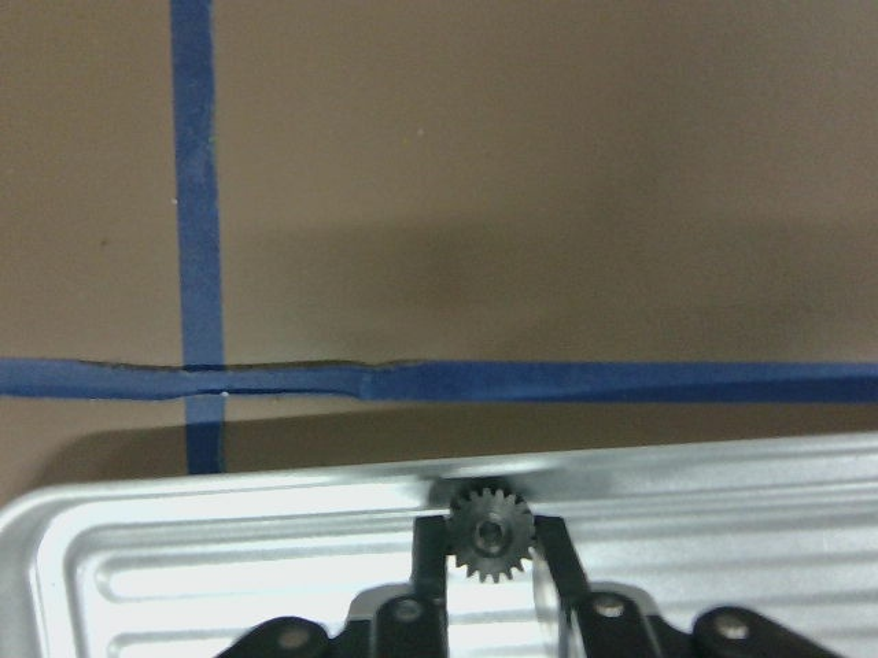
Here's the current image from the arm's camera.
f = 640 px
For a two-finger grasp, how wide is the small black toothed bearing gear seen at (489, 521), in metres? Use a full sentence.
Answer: The real width of the small black toothed bearing gear seen at (489, 521) is roughly 0.020 metres.
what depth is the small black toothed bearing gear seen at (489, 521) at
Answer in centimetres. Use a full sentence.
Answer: In camera coordinates, the small black toothed bearing gear seen at (489, 521) has a depth of 15.0 centimetres.
